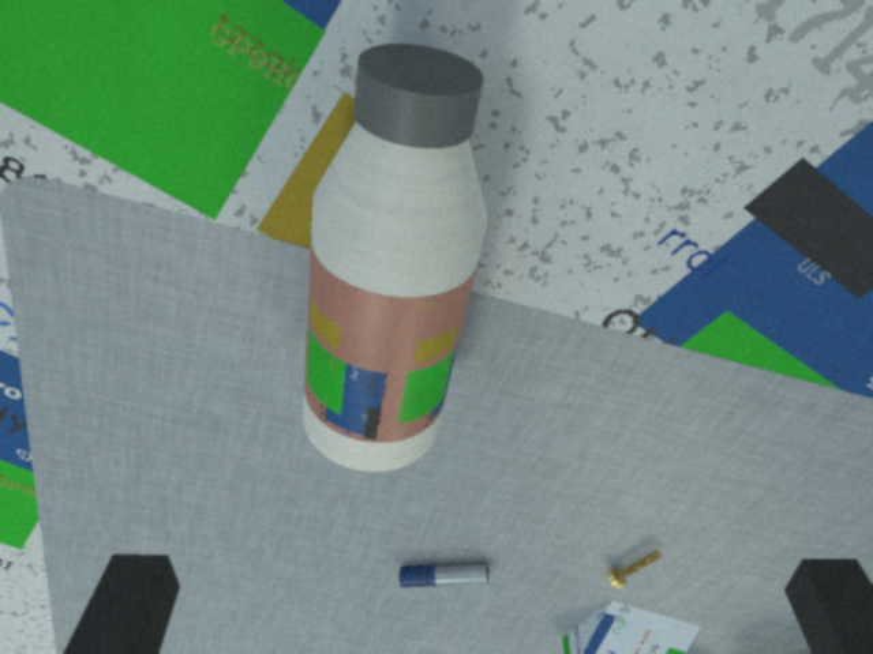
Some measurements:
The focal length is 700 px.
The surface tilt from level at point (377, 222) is 28°.
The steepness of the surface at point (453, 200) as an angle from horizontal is 48°.
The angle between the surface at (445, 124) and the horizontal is 29°.
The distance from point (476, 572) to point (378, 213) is 231 millimeters.
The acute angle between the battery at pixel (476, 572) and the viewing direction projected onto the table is 79°.
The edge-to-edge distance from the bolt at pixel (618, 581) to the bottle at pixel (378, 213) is 150 millimeters.
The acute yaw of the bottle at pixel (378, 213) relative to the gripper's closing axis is 82°.
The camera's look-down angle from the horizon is 49°.
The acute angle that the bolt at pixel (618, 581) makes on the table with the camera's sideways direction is 55°.
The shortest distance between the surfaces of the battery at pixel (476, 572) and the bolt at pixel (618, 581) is 57 millimeters.
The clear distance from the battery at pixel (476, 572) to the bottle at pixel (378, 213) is 128 millimeters.
